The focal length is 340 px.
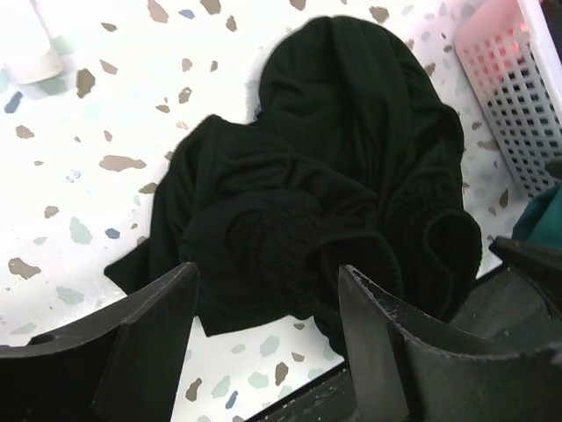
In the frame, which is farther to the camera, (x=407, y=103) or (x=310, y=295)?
(x=407, y=103)

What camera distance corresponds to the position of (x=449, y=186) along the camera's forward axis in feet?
0.90

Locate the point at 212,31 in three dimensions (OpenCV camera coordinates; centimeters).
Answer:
(-5.7, -14.1, 26.2)

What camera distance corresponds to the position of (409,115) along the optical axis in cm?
25.8

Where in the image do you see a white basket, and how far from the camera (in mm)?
(518, 88), 275 mm

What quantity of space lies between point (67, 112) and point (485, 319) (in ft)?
1.39

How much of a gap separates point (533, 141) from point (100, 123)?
1.147ft

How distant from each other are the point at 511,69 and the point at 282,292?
0.850 feet

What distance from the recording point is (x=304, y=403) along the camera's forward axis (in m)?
0.30

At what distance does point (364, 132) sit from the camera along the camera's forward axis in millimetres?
259

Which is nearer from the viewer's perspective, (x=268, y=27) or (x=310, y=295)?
(x=310, y=295)

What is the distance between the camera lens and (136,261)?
25.0cm

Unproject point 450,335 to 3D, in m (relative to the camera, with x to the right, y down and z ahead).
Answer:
(0.036, 0.027, 0.075)

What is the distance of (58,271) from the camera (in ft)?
0.80

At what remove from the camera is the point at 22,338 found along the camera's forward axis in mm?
239

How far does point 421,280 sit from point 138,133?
0.23 m

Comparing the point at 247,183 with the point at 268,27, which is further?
the point at 268,27

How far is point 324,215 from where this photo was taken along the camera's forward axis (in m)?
0.22
